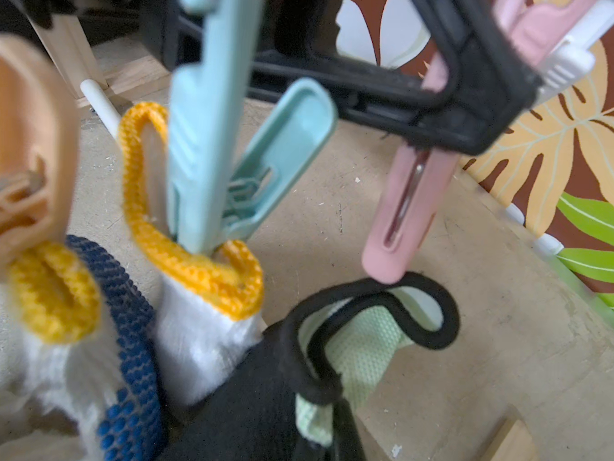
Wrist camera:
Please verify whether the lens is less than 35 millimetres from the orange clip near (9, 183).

no

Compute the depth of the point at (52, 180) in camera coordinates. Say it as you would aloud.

eighty-two millimetres

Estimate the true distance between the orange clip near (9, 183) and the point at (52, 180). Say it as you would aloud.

eight millimetres

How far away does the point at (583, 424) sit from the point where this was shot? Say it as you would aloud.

two hundred twenty-four millimetres

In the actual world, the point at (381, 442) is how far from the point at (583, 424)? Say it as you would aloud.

one hundred seventy-one millimetres

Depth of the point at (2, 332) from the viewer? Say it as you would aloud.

two hundred three millimetres

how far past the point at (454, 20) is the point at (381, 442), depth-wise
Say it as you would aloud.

one hundred forty millimetres

